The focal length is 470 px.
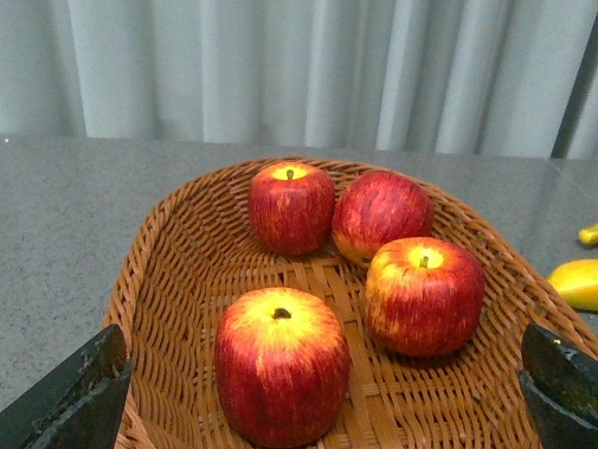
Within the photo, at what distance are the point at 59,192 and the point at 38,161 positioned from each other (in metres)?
0.104

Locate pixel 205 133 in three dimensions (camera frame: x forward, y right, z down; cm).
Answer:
(65.1, -13.0, -12.6)

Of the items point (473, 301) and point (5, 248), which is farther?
point (5, 248)

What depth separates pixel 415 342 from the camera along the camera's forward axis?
0.873ft

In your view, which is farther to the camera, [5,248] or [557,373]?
[5,248]

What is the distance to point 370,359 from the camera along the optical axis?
29.1 centimetres

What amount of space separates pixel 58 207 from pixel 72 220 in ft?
0.114

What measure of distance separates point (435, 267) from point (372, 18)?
0.450 meters

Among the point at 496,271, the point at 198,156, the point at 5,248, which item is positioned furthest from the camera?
the point at 198,156

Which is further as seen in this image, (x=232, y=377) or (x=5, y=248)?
(x=5, y=248)

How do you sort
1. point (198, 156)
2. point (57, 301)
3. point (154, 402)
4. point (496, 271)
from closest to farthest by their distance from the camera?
point (154, 402) → point (496, 271) → point (57, 301) → point (198, 156)

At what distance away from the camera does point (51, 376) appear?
0.076m

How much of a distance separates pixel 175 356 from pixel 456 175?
0.450m

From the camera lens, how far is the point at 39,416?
0.067 metres

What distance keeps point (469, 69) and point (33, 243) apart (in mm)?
547

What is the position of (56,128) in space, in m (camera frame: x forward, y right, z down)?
(0.684, -0.361, -0.143)

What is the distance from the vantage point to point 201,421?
0.791 ft

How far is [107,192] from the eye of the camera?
499mm

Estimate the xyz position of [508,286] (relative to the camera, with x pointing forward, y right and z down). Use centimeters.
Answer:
(29.2, 12.7, 3.7)

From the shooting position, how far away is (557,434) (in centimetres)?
9.0

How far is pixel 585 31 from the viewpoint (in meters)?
0.586

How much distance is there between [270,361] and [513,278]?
16.6cm

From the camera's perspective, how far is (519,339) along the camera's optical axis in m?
0.265
